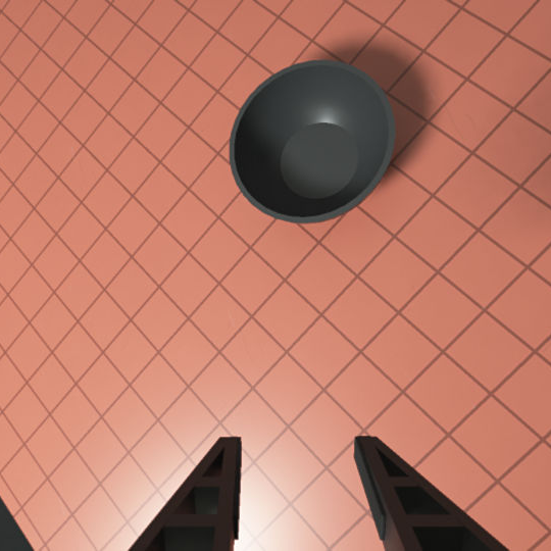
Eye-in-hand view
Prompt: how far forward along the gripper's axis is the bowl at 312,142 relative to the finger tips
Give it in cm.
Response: 18.2 centimetres.

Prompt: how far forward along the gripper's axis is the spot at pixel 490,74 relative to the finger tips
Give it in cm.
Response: 16.8 centimetres.

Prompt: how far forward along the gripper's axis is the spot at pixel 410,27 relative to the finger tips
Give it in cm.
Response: 19.2 centimetres.

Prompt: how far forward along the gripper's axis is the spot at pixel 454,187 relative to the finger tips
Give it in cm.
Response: 15.1 centimetres.

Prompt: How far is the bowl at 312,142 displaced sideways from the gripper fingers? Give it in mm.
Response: Right 22 millimetres.

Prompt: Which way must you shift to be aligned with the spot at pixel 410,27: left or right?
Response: Right.

